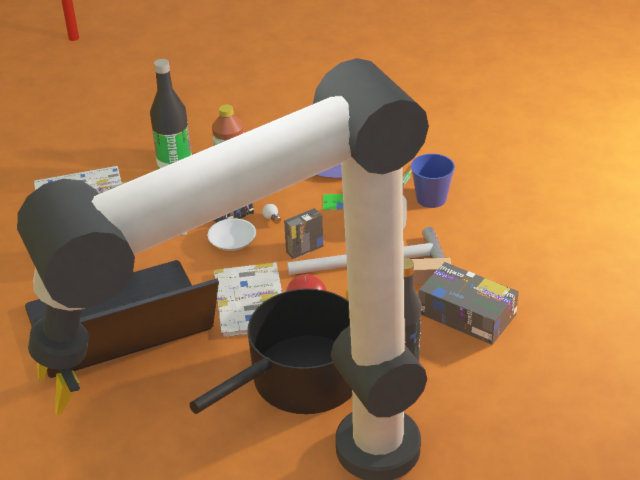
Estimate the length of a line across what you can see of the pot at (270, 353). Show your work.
Physical size ≈ 19.0 cm
Edge pixels: (270, 298), (270, 404)
Size in pixels = 404 - 298 = 106 px
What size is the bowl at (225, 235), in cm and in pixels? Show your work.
Physical size ≈ 9.6 cm
Edge pixels: (208, 235), (255, 235)
Size in pixels = 255 - 208 = 47 px
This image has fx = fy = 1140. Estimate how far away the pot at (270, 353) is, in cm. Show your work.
Distance from the camera = focal length · physical size / size in pixels = 1140 · 19.0 / 106 = 204.3 cm
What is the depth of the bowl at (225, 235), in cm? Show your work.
Distance from the camera = focal length · physical size / size in pixels = 1140 · 9.6 / 47 = 232.9 cm
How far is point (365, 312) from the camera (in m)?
1.64
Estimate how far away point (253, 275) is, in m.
2.23
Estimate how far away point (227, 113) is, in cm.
244.2
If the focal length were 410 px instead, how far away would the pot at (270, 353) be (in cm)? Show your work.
Distance from the camera = focal length · physical size / size in pixels = 410 · 19.0 / 106 = 73.5 cm
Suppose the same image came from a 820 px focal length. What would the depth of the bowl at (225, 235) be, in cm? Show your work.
Distance from the camera = focal length · physical size / size in pixels = 820 · 9.6 / 47 = 167.5 cm
